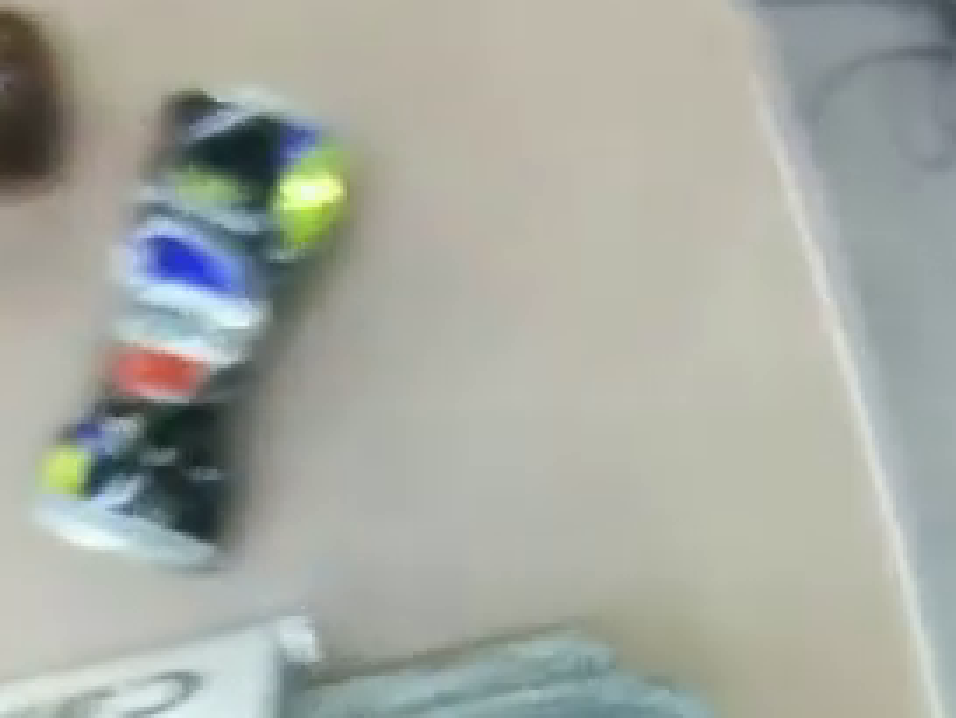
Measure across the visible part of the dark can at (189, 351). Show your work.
Physical span ~ 13.1 cm
Opposite edges: (119, 552), (277, 103)
Span in the image = sqrt((277 - 119)**2 + (552 - 103)**2) = 476 px
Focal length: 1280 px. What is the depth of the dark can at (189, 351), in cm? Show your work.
Depth = focal length * physical span / span in the image = 1280 * 13.1 / 476 = 35.2 cm
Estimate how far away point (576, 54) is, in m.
0.374
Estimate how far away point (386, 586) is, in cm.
37.4
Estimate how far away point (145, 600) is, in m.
0.382
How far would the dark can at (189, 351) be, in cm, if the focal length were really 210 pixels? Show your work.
Depth = focal length * physical span / span in the image = 210 * 13.1 / 476 = 5.8 cm
